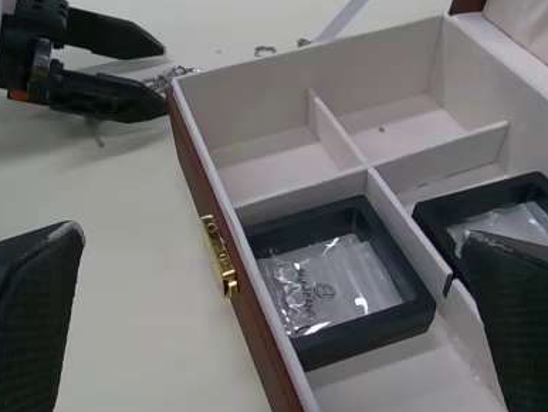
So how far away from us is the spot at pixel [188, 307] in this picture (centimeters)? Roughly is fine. Close to 26 cm.
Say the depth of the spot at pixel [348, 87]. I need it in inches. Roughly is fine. About 13 in from the camera.
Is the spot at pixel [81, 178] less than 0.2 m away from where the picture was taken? Nope
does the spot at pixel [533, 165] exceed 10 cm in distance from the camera Yep
